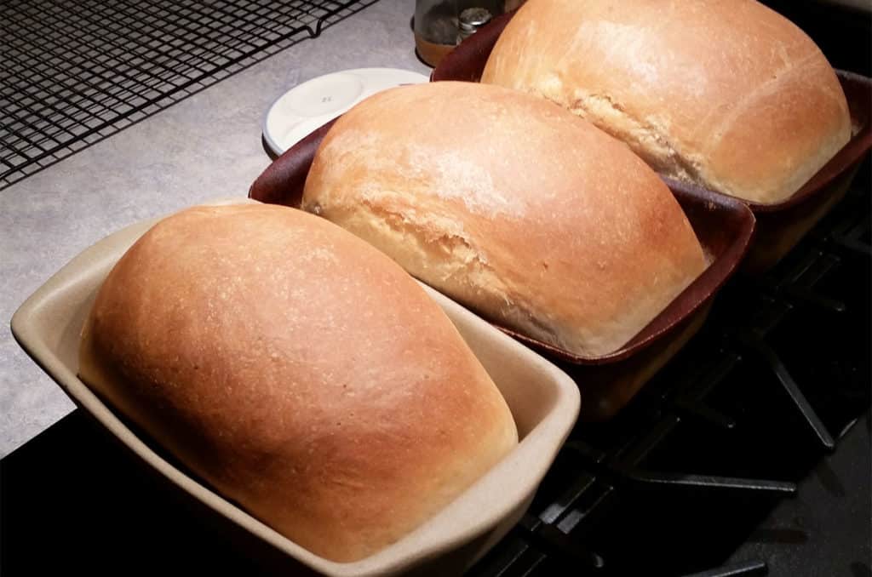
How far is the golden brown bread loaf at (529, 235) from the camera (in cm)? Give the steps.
Edge pixels: (344, 114), (674, 299)
Real span: about 28.0 cm
Apparent span = sqrt((674 - 344)^2 + (299 - 114)^2) = 378 px
Focal length: about 840 px
Depth = focal length * real span / apparent span = 840 * 28.0 / 378 = 62.2 cm
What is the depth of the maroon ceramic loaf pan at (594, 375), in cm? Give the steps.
Edge pixels: (327, 121), (677, 354)
Real span: about 31.2 cm
Apparent span = sqrt((677 - 327)^2 + (354 - 121)^2) = 420 px
Depth = focal length * real span / apparent span = 840 * 31.2 / 420 = 62.4 cm
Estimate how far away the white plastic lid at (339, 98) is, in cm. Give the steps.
Edge pixels: (268, 152), (423, 74)
Real span: about 22.6 cm
Apparent span = sqrt((423 - 268)^2 + (152 - 74)^2) = 174 px
Depth = focal length * real span / apparent span = 840 * 22.6 / 174 = 109.1 cm
